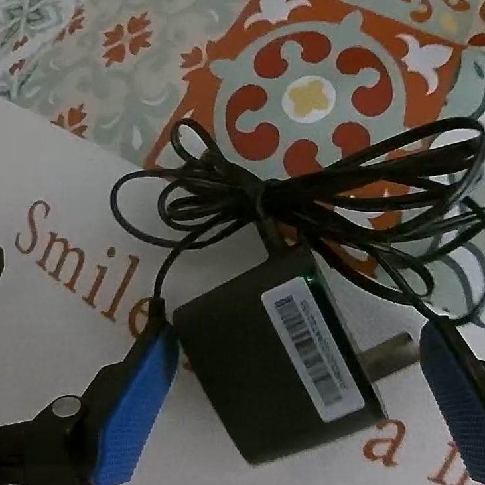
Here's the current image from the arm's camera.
### The white label width?
1.2 centimetres.

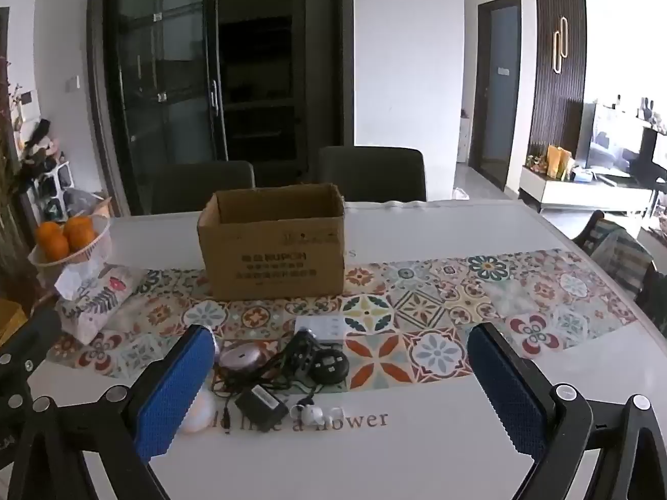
### The cardboard box at [265, 242] width?
[1] 37.5 centimetres [2] 61.5 centimetres [3] 22.9 centimetres
3

